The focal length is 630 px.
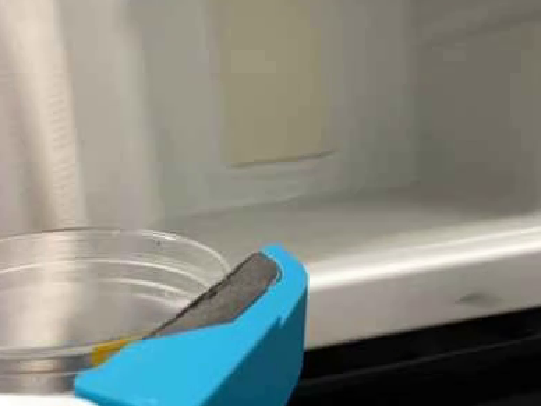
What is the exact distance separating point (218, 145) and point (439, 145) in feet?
0.579

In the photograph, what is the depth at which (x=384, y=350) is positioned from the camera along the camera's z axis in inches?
12.47

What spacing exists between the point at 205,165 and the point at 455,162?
0.195 metres

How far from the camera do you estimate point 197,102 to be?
500mm

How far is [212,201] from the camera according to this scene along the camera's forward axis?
1.678 feet

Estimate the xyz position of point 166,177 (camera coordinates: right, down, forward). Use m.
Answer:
(-0.084, -0.020, 0.504)

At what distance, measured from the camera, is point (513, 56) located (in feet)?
1.326

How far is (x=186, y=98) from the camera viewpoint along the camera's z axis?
0.498 m

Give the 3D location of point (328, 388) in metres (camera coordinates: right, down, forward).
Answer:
(0.029, 0.094, 0.318)

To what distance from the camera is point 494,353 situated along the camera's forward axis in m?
0.318

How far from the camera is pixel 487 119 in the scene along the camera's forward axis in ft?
1.443

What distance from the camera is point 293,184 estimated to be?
0.519m

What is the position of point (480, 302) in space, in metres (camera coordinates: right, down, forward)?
(0.103, 0.049, 0.313)

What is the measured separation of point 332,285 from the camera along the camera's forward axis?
0.994 ft
